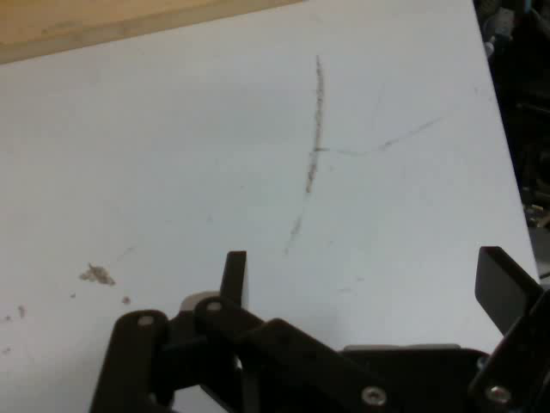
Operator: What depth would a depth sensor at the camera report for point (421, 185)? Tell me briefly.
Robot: It's roughly 12.8 in from the lens.
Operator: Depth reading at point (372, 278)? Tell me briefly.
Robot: Estimated at 12.1 in.
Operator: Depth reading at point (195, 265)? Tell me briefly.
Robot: Close to 12.0 in.
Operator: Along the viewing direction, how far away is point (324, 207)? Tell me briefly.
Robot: The camera is 12.6 in from point (324, 207).
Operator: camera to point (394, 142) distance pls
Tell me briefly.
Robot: About 13.2 in from the camera.
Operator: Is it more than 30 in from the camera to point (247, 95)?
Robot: no
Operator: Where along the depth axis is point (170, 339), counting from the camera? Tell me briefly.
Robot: Roughly 5.1 in.
